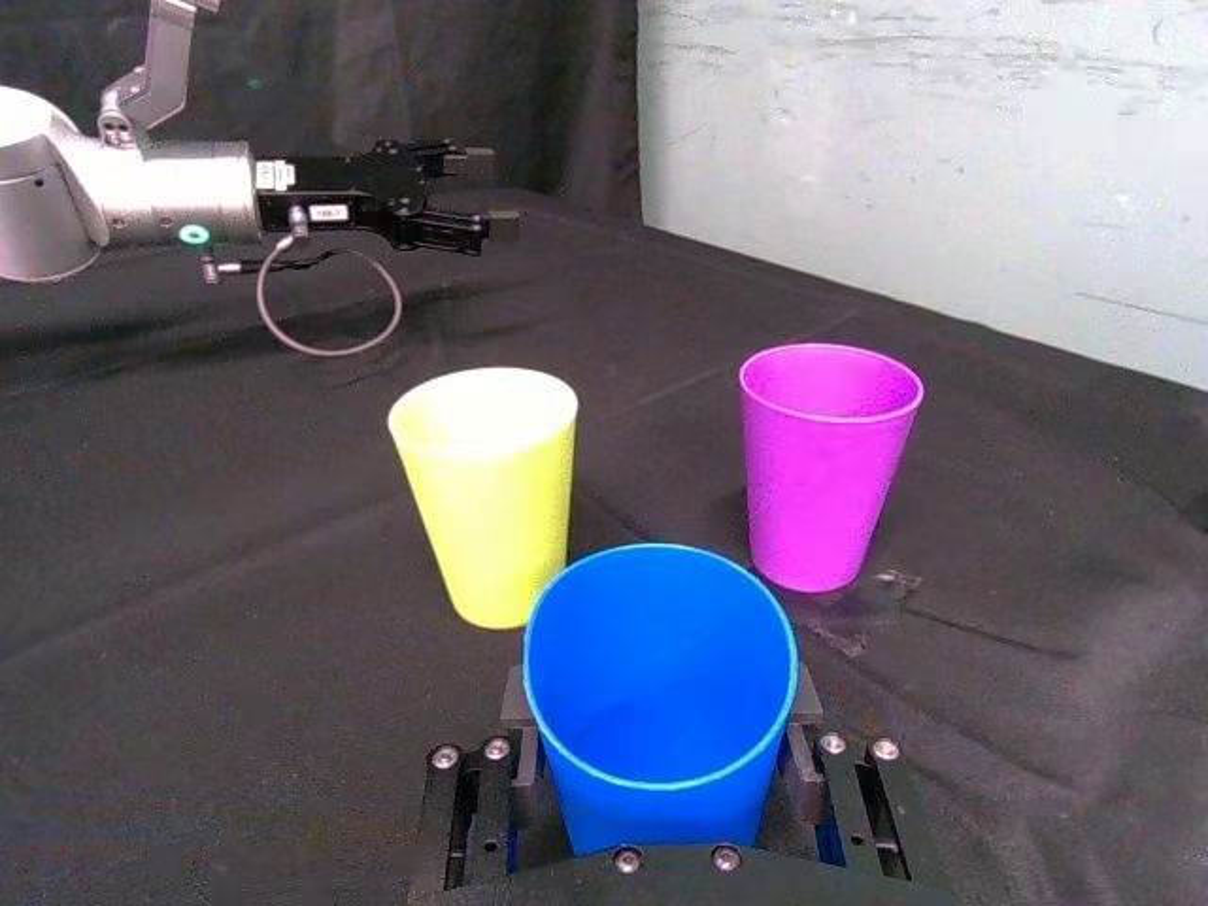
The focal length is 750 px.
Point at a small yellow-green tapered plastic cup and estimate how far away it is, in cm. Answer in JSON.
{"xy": [510, 542], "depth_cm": 25.0}
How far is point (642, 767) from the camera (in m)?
0.206
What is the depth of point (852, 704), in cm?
24.4
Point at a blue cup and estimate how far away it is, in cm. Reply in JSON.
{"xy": [661, 652], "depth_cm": 18.7}
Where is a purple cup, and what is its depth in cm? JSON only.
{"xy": [803, 510], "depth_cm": 26.6}
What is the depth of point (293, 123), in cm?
79.1
